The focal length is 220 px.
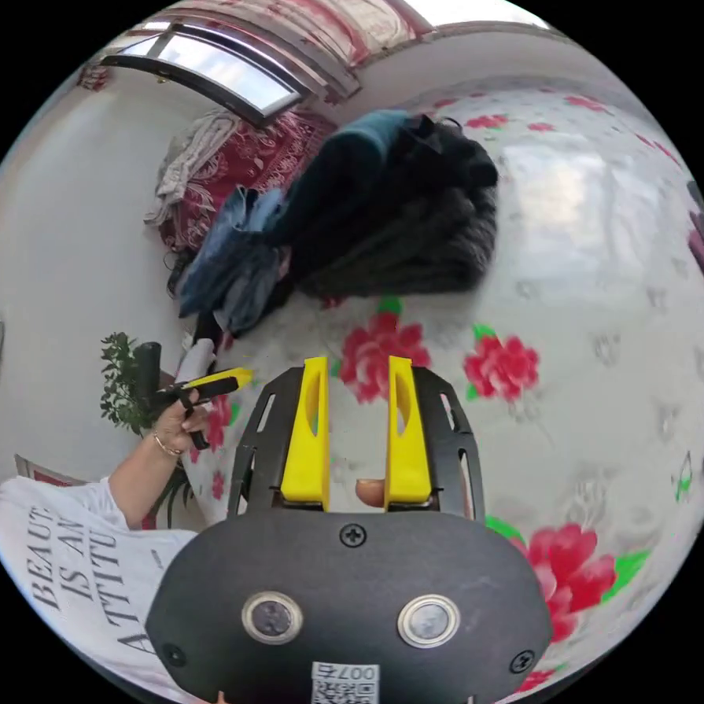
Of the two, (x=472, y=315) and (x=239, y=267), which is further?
(x=239, y=267)

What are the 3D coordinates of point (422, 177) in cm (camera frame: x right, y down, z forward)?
(10.2, -24.5, 24.9)

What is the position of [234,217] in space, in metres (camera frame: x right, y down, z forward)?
(-0.281, -0.334, 0.441)

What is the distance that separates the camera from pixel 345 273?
1.403ft

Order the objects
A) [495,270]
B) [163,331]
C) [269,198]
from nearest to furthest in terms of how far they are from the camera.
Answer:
1. [495,270]
2. [269,198]
3. [163,331]

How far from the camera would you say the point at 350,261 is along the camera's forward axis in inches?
15.83

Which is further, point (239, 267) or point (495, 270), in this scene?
point (239, 267)

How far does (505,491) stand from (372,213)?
1.395 feet

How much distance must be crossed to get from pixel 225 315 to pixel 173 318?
932 mm

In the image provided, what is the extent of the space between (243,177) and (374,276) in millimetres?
1120

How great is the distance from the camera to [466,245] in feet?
0.89

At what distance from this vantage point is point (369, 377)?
36.9 cm

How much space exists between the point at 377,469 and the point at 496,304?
0.978 ft

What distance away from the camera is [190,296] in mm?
520

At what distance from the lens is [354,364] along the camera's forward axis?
15.77 inches

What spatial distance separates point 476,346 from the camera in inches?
11.12

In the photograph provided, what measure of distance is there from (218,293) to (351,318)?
401 mm

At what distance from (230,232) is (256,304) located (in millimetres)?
239

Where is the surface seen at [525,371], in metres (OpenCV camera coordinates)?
(0.219, 0.022, 0.229)

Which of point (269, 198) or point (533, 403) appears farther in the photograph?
point (269, 198)

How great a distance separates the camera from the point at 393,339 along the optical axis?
0.37 m

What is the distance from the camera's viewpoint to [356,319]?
0.45 metres

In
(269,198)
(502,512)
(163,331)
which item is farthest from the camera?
(163,331)
